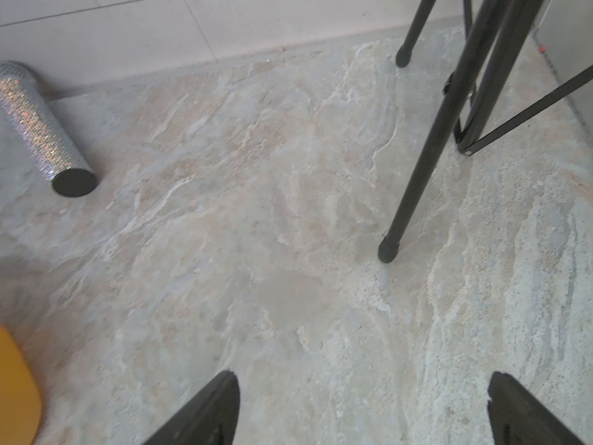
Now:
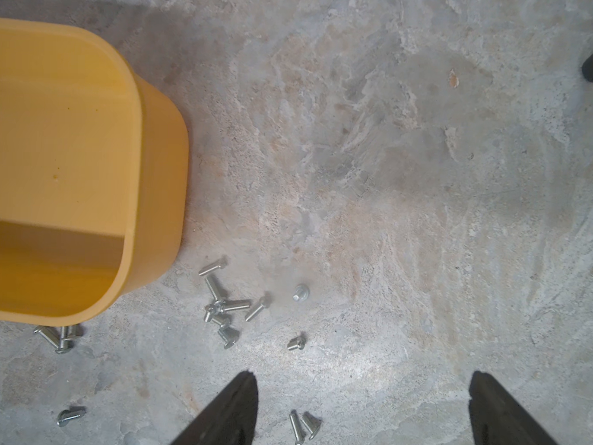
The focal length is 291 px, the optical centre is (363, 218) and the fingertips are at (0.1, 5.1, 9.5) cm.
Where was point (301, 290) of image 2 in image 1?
out of view
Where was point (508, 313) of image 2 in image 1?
out of view
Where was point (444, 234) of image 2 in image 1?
[316, 424]
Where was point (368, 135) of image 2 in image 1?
[235, 356]
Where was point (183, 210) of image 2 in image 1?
out of view
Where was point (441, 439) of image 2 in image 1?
out of view
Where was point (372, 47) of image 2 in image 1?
[229, 285]
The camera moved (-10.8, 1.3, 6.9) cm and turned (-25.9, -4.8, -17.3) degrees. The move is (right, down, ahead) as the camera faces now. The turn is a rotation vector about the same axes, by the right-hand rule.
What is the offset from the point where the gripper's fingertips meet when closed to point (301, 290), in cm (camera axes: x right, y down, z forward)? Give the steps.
In image 1: out of view, so can't triangulate
Estimated depth ≈ 23.2 cm
Right of the camera ≈ -4.9 cm
Down from the camera ≈ 5.4 cm
From the fingertips = (right, down, depth) - fingertips = (-4.9, 5.4, 23.2) - (0.1, 5.1, 9.5) = (-5.0, 0.3, 13.7) cm
If I closed now, would that point be between the fingertips? no
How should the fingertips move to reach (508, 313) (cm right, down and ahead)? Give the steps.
In image 1: out of view, so can't triangulate
Estimated depth ≈ 22.1 cm
Right of the camera ≈ 11.1 cm
Down from the camera ≈ 6.7 cm
From the fingertips = (right, down, depth) - fingertips = (11.1, 6.7, 22.1) - (0.1, 5.1, 9.5) = (11.0, 1.6, 12.6) cm
If I closed now, would that point be between the fingertips? no
